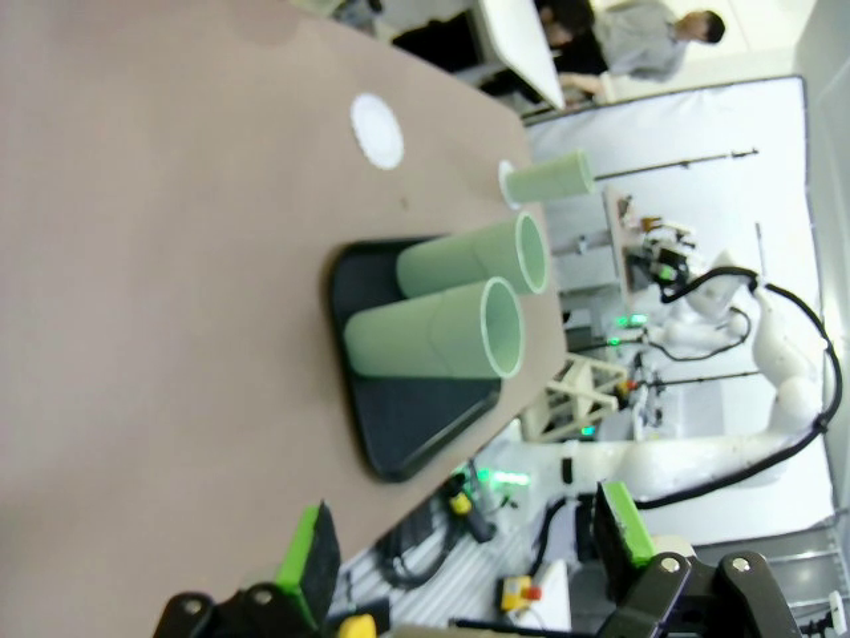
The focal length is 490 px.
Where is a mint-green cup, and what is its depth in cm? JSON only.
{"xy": [465, 331], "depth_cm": 38.8}
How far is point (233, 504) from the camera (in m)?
0.345
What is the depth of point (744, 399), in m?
2.383
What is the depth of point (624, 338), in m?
2.358
